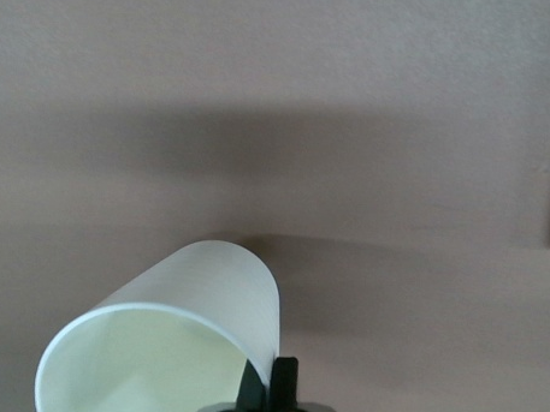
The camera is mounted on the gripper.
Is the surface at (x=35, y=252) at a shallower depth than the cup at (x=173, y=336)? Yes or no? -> No.
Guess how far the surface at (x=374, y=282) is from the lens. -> Approximately 8.7in.
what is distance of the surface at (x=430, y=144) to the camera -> Approximately 8.0in.
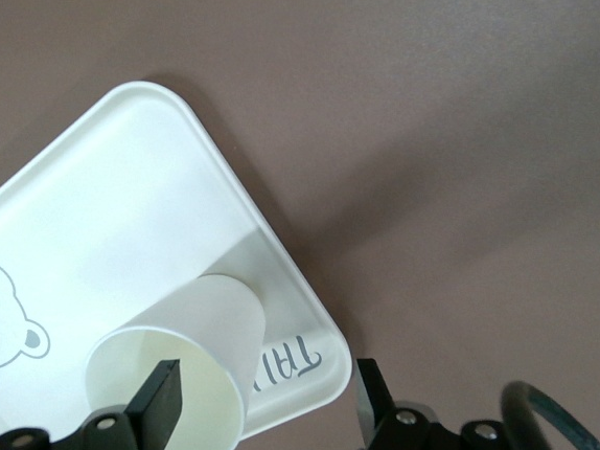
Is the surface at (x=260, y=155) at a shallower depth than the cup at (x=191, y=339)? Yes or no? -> No.
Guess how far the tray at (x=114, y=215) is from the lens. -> Approximately 9.8in.
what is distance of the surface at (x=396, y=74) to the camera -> Approximately 8.1in.
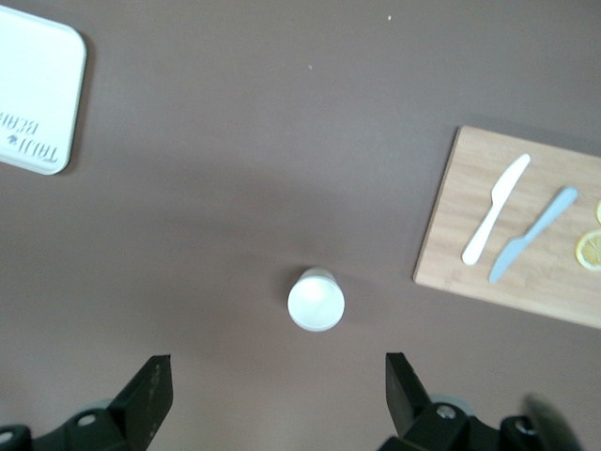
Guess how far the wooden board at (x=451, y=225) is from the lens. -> Approximately 21.1in.
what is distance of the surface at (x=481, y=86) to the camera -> Approximately 20.1in.
